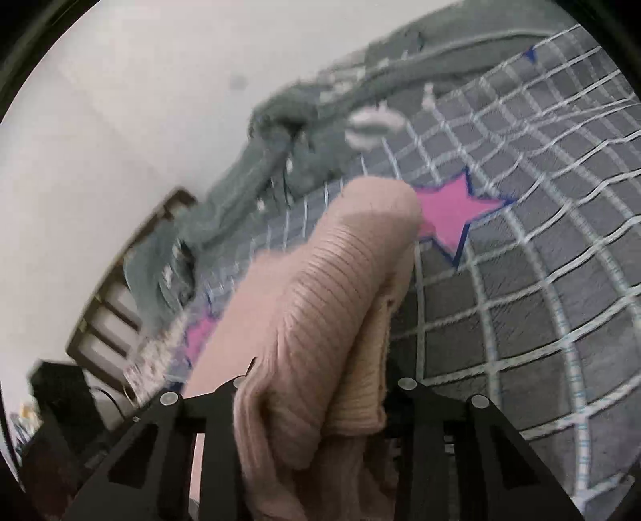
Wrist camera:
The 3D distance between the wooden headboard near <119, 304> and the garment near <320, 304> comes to 1114 millimetres.
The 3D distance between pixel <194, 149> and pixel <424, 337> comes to 1141 millimetres.
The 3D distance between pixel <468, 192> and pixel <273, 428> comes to 233 millimetres.
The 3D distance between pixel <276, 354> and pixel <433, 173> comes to 253 millimetres.
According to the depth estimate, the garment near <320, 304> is 81 millimetres from the camera.
